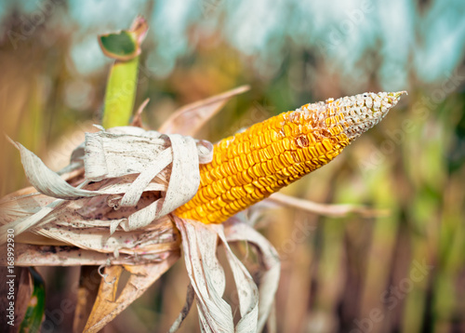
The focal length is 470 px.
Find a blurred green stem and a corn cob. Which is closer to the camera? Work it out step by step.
Blurred green stem: pixel (120, 93), depth ~ 33.3 cm
Corn cob: pixel (281, 153), depth ~ 26.9 cm
Compare the depths: 26.9 < 33.3
Closer to the camera: corn cob
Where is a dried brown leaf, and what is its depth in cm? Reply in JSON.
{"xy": [325, 207], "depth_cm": 38.7}
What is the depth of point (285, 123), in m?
0.271
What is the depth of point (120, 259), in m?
0.292
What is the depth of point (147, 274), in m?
0.298
